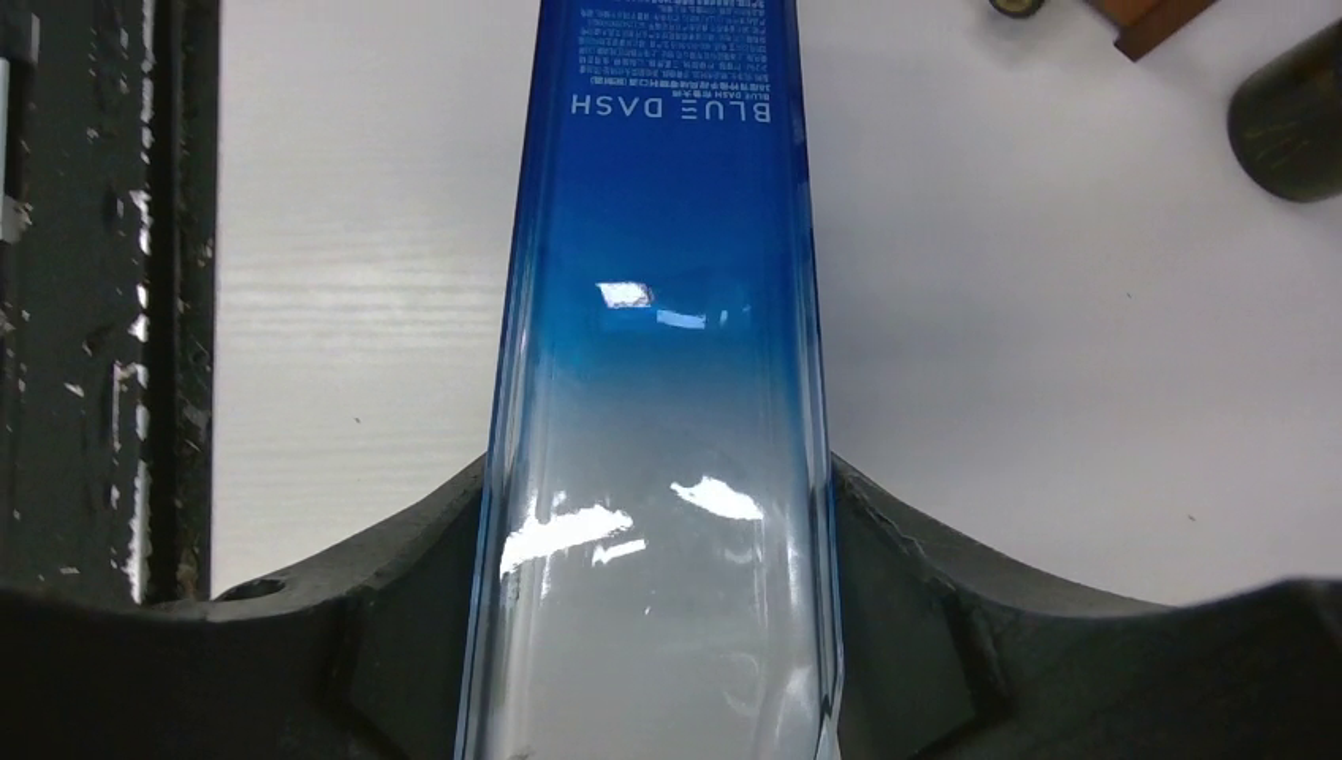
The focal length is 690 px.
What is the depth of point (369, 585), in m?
0.076
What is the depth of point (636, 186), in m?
0.133
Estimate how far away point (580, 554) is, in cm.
10.9
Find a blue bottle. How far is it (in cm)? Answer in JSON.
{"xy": [654, 648], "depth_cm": 10.5}
